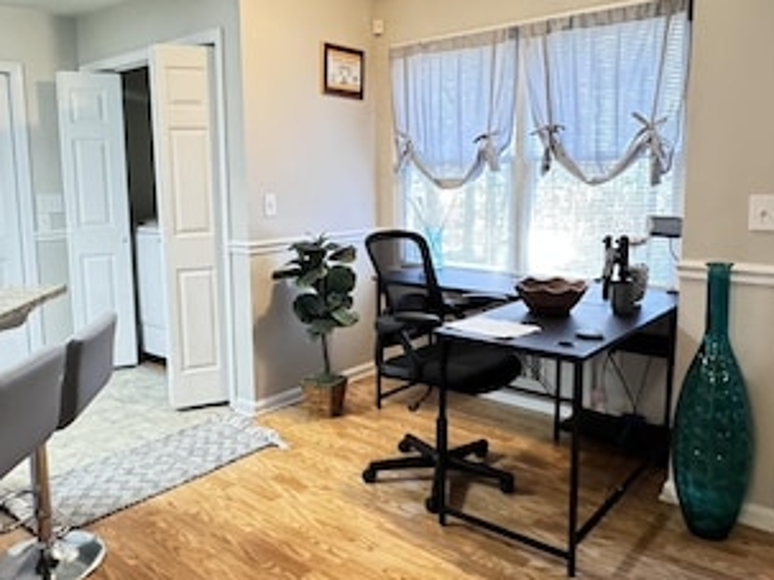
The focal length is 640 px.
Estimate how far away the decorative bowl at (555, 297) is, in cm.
252.3
